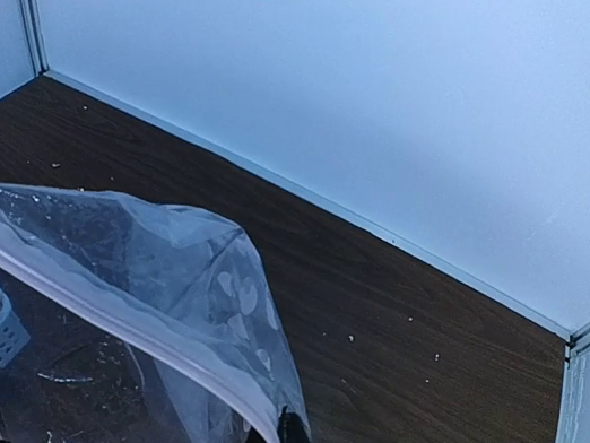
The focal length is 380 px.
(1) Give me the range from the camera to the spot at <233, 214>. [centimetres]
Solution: 51 cm
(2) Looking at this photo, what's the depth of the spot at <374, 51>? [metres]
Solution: 0.40 m
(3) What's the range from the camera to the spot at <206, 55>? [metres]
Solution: 0.50 m
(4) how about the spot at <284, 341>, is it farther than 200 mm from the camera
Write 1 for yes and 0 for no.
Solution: 1
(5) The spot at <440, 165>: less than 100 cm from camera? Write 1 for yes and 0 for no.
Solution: 1
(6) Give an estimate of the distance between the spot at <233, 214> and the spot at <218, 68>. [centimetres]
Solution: 21 cm
